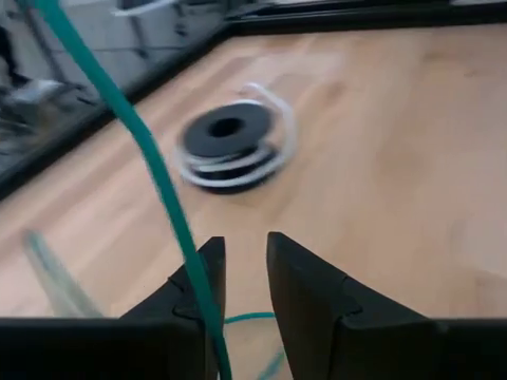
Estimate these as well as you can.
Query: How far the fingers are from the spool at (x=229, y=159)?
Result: About 0.13 m straight-line.
